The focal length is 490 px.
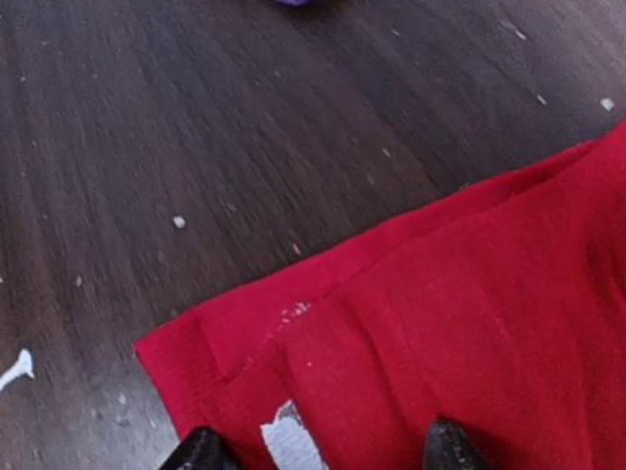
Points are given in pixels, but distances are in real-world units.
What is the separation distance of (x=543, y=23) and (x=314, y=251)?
10.2 centimetres

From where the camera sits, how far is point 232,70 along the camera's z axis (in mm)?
138

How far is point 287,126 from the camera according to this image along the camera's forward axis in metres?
0.129

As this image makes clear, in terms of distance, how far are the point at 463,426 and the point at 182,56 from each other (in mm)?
129

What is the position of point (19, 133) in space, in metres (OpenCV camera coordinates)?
(-0.100, -0.032, 0.141)

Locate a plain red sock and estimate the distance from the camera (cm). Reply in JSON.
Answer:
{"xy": [526, 321], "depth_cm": 9.6}

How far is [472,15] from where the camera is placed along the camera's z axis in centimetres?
13.5

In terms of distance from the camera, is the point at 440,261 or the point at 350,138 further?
the point at 350,138

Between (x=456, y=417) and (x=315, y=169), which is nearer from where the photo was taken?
(x=456, y=417)

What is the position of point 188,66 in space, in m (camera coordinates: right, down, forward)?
(-0.039, -0.051, 0.140)

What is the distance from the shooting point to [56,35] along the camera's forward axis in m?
0.155

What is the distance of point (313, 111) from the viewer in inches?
5.12

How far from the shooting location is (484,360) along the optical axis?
0.094 m

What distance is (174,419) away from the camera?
0.100 m

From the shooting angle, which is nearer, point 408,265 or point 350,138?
point 408,265

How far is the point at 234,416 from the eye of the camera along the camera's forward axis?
0.097 meters

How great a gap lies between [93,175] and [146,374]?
0.060 meters

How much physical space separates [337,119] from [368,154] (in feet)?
0.044
